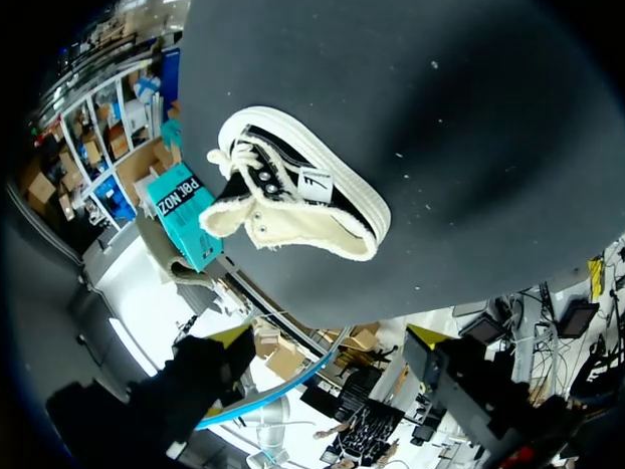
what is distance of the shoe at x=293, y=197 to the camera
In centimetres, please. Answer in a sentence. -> The distance between the lens and the shoe at x=293, y=197 is 19.3 centimeters.
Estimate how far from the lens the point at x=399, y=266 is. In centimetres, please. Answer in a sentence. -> Along the camera's viewing axis, the point at x=399, y=266 is 27.1 centimeters out.
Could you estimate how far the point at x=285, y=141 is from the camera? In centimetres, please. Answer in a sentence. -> The distance between the camera and the point at x=285, y=141 comes out to 21.9 centimeters.
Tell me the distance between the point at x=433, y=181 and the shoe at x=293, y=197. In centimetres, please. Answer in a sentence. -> A straight line from the point at x=433, y=181 to the shoe at x=293, y=197 would be 13.4 centimeters long.
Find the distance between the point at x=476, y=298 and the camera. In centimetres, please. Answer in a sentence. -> The distance between the camera and the point at x=476, y=298 comes out to 20.8 centimeters.
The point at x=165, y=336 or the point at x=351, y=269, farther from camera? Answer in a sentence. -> Measured from the camera, the farther of the point at x=165, y=336 and the point at x=351, y=269 is the point at x=165, y=336.
